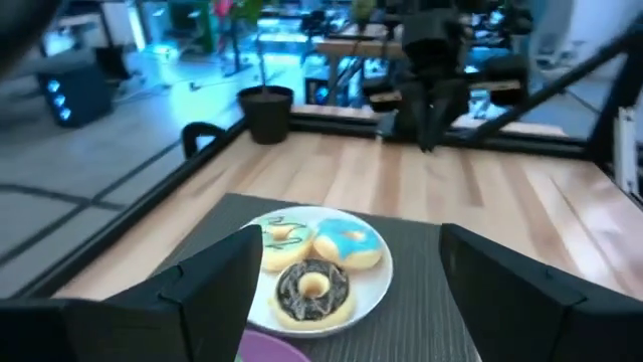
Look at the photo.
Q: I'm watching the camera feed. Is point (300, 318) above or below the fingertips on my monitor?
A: below
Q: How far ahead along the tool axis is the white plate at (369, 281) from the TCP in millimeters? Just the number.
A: 210
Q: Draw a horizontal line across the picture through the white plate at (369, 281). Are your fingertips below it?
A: no
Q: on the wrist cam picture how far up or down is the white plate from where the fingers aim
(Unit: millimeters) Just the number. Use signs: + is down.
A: +171
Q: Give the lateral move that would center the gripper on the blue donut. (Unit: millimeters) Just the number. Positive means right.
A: +24
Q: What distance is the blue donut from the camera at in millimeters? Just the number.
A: 376
